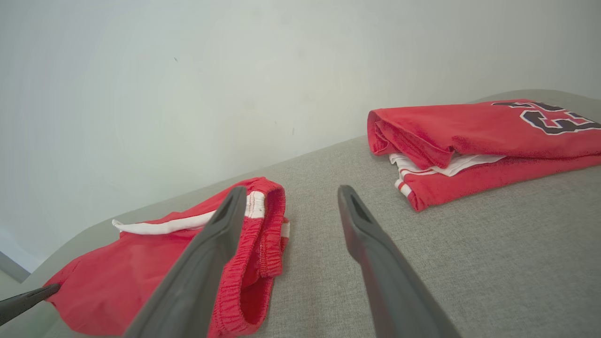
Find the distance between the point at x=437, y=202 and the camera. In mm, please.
196
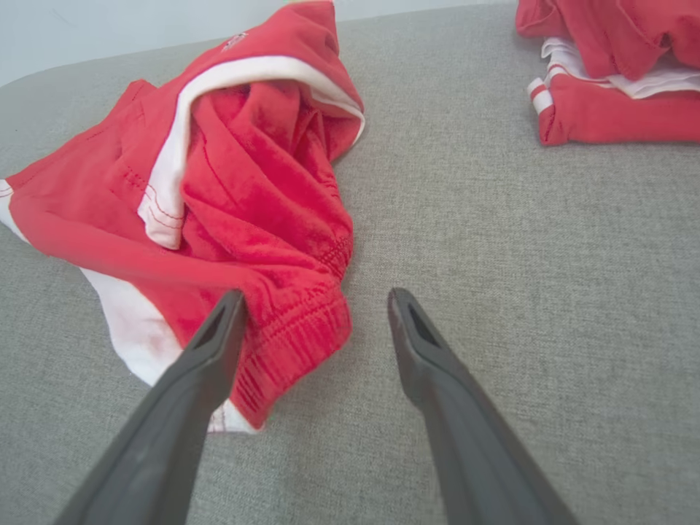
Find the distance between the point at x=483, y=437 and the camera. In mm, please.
65
